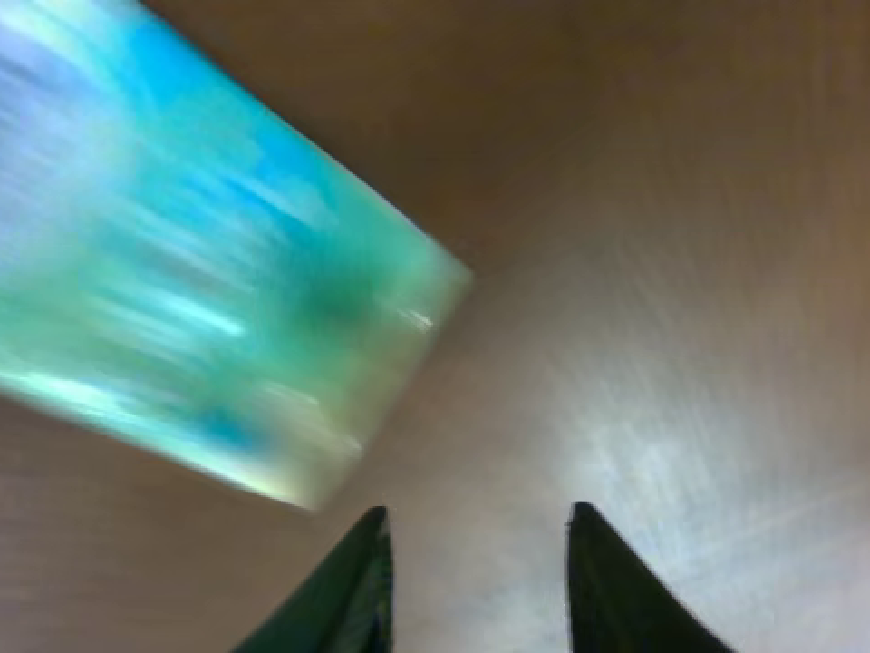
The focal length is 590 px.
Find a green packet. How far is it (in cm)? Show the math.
Position in the image: (167, 280)
Edges: (76, 420), (214, 67)
Size in the image = sqrt((214 - 76)**2 + (420 - 67)**2) = 379 px
Physical size ~ 6.5 cm
Depth = focal length * physical size / size in the image = 590 * 6.5 / 379 = 10.1 cm
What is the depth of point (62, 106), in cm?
9.2
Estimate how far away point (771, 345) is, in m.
0.18
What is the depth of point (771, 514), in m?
0.19
